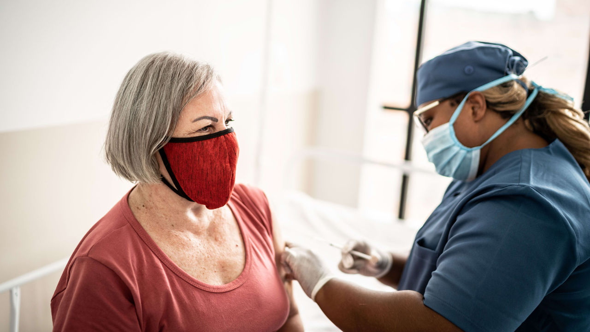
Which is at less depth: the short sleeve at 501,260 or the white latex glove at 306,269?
short sleeve

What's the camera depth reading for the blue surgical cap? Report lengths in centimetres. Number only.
115.6

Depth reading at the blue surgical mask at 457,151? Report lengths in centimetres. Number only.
118.9

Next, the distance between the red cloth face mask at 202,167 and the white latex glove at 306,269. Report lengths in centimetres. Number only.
30.2

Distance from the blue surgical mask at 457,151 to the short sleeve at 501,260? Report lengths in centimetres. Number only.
27.0

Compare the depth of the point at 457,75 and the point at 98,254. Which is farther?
point at 457,75

